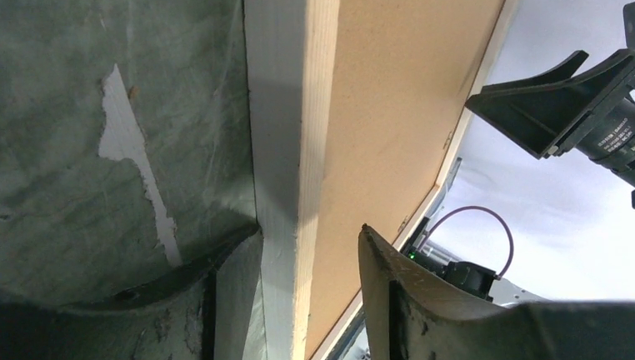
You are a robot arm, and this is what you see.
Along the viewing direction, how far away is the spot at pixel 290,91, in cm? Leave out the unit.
10.0

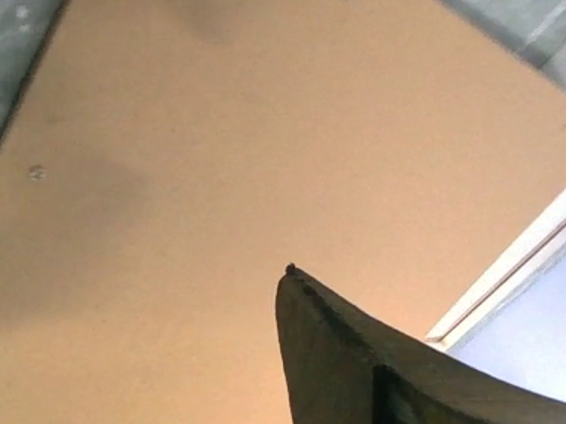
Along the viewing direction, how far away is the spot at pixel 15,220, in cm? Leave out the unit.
18.5

